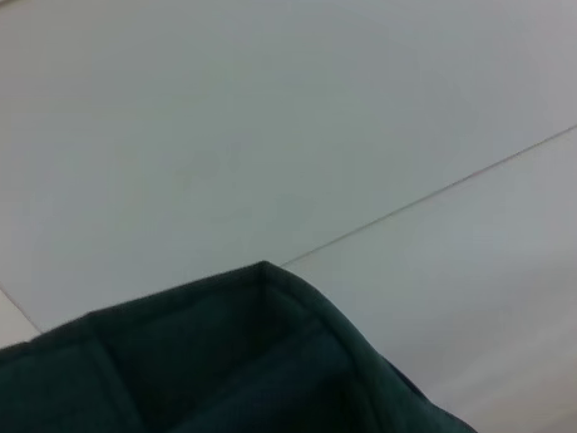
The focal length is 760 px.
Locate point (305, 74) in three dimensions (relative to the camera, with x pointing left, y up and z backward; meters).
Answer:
(-0.012, 0.100, -0.541)

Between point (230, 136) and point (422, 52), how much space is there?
0.156 m

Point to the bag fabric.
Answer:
(266, 411)

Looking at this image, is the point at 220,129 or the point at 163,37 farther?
the point at 220,129

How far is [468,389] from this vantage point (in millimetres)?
1232

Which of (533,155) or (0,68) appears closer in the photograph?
(0,68)

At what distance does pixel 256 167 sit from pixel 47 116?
0.178 m

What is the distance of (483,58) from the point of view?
614mm

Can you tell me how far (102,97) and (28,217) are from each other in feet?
0.378

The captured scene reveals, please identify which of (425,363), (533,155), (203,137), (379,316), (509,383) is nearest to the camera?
(203,137)

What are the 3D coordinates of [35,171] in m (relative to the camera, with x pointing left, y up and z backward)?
(0.169, 0.030, -0.503)

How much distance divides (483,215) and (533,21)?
0.832 feet

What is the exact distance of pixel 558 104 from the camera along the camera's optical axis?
2.337 ft

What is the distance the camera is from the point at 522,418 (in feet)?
4.988

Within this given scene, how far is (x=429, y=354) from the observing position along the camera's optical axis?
1.043 m

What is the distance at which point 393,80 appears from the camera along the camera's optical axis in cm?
58.7

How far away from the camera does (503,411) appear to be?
1420 millimetres

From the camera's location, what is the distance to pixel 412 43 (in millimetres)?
564
